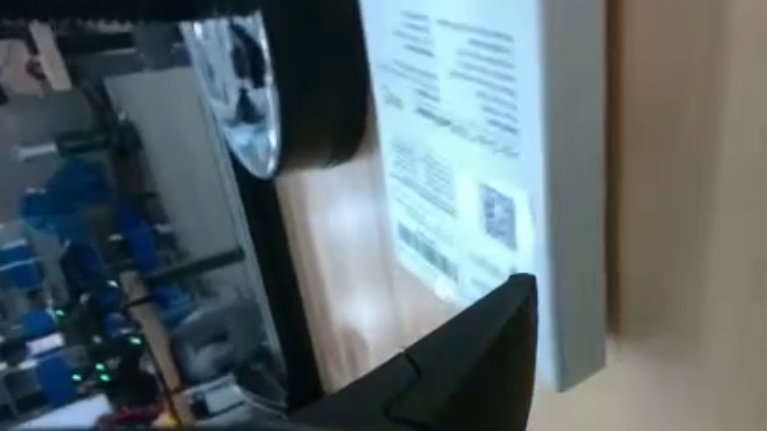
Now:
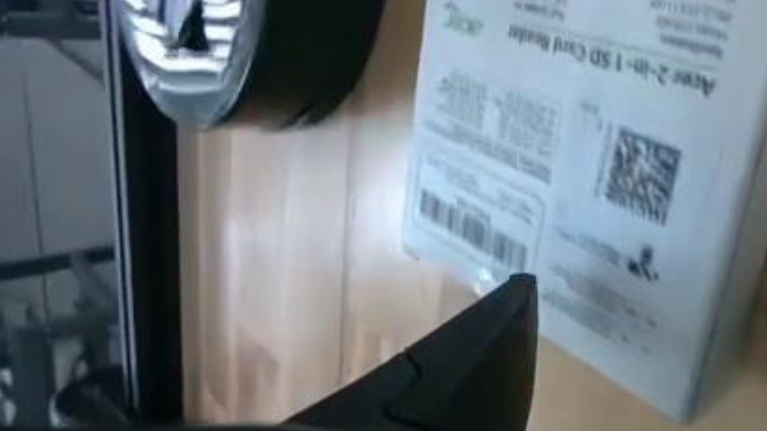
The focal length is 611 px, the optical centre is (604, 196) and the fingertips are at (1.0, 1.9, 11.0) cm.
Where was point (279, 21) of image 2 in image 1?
[292, 98]
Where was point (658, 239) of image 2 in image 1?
[516, 261]
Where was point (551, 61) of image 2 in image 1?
[440, 132]
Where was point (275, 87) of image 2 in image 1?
[307, 139]
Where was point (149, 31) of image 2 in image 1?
[221, 107]
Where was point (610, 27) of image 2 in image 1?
[461, 110]
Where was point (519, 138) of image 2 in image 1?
[437, 187]
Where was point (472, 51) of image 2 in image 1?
[402, 121]
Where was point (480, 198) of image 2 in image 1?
[427, 229]
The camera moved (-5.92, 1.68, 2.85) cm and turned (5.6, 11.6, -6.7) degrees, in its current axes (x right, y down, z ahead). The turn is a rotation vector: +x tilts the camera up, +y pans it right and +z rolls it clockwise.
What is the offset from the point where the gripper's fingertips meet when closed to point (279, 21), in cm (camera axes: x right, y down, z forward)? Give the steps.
Same point in image 1: (292, 98)
Lens distortion: small
With the camera's turn undone = (292, 98) rotated by (-5.6, -11.6, 6.7) degrees = (135, 102)
Parallax in x = 135 - 279 = -144 px
Pixels from centre = 135 - 604 = -469 px
Depth = (focal length * move right - pixels from centre * move ahead) / parallax = (611 * (-5.92) - (-469) * 2.85) / (-144) = (-3617.12 - (-1336.65)) / (-144) = -2280.47 / (-144) = 15.8 cm
Right of the camera = (x - centre x) * depth / focal length = (279 - 604) * 15.8 / 611 = -8.4 cm
Down from the camera = (y - centre y) * depth / focal length = (21 - 196) * 15.8 / 611 = -4.5 cm
Offset = (right, down, depth) - fingertips = (-8.4, -4.5, 15.8) - (1.0, 1.9, 11.0) = (-9.4, -6.4, 4.8) cm
Would the fingertips close on that exact spot? no
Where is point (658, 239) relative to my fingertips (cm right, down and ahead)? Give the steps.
Same point in image 1: (516, 261)
Lens distortion: small
With the camera's turn undone = (516, 261) rotated by (-5.6, -11.6, 6.7) degrees = (371, 308)
Parallax in x = 371 - 658 = -287 px
Pixels from centre = 371 - 604 = -233 px
Depth = (focal length * move right - pixels from centre * move ahead) / parallax = (611 * (-5.92) - (-233) * 2.85) / (-287) = (-3617.12 - (-664.05)) / (-287) = -2953.07 / (-287) = 10.3 cm
Right of the camera = (x - centre x) * depth / focal length = (658 - 604) * 10.3 / 611 = 0.9 cm
Down from the camera = (y - centre y) * depth / focal length = (239 - 196) * 10.3 / 611 = 0.7 cm
Offset = (right, down, depth) - fingertips = (0.9, 0.7, 10.3) - (1.0, 1.9, 11.0) = (-0.1, -1.2, -0.7) cm
Would the fingertips close on that exact spot? maybe
